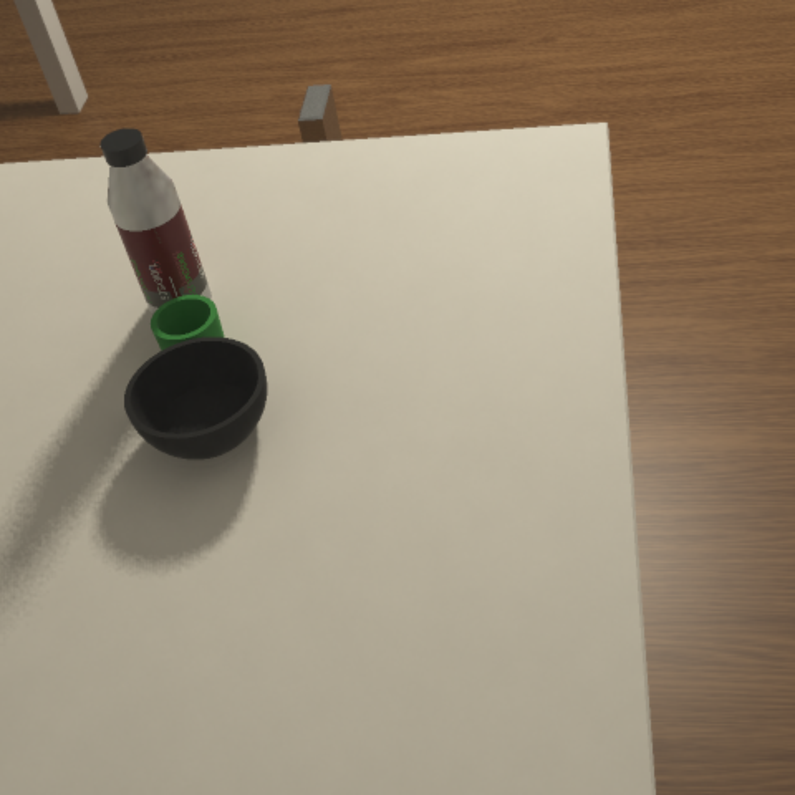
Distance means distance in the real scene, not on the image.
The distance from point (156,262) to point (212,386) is 0.11 meters.
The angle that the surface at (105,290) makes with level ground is 0 deg.
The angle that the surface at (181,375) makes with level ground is 67 deg.
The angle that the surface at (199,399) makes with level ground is 0 deg.
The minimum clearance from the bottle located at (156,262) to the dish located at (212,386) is 0.07 meters.
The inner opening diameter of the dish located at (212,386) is 0.09 meters.
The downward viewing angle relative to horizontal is 45 deg.
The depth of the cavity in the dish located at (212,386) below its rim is 0.03 meters.
